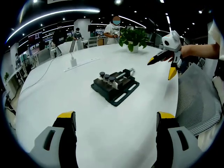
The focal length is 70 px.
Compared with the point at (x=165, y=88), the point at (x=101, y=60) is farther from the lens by 242mm.
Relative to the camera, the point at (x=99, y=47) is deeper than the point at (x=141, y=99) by 828mm.
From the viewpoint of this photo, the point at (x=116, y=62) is 497mm away.
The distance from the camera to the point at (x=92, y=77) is 337mm.
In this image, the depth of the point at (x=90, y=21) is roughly 4365mm.
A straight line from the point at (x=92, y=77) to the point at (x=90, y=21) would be 6587mm long.
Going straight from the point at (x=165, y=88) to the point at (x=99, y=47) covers 1075mm.
